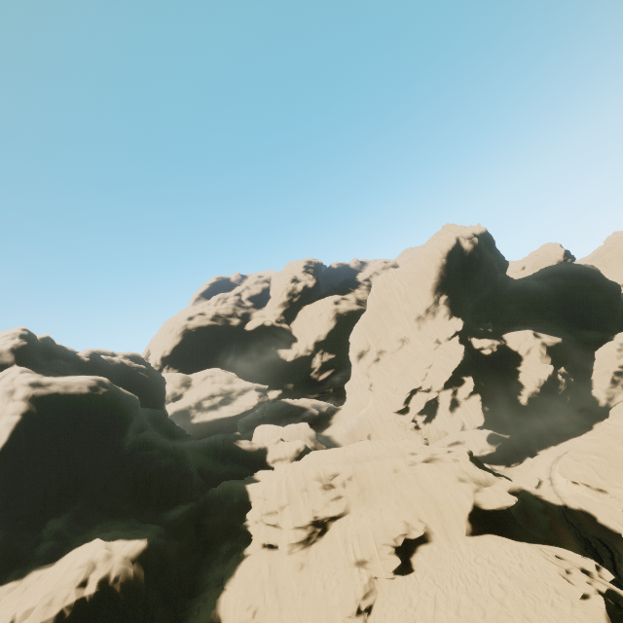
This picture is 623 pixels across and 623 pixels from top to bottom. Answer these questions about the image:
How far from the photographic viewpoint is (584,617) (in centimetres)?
1359

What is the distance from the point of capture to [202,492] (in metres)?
37.4

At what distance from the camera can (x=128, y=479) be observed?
110 feet

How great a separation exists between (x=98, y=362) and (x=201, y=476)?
28.7 m

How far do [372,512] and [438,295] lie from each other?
5258 centimetres

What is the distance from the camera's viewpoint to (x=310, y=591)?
20.7 m

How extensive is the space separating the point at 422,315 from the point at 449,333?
7.69 meters

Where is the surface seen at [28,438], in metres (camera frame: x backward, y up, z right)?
(-29.52, -12.04, -26.79)

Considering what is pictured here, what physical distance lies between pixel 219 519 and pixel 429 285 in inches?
2247

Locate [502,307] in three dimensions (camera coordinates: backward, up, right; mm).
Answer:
(-73250, 1030, 44980)

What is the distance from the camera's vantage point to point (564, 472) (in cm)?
4097

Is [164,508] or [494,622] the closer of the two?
[494,622]

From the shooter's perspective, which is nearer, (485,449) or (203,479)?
(203,479)

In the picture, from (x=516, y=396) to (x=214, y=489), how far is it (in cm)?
5203

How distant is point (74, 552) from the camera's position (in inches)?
884

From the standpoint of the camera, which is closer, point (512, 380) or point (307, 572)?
point (307, 572)

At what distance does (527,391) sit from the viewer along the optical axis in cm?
5531

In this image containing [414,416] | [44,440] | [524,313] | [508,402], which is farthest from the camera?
[524,313]

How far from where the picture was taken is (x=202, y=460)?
43.2 meters

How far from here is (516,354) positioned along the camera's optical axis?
6047cm

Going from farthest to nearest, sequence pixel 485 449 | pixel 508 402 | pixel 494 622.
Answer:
1. pixel 508 402
2. pixel 485 449
3. pixel 494 622

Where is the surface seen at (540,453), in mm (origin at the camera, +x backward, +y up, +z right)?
(-51875, -23587, 38177)

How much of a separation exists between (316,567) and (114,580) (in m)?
13.5
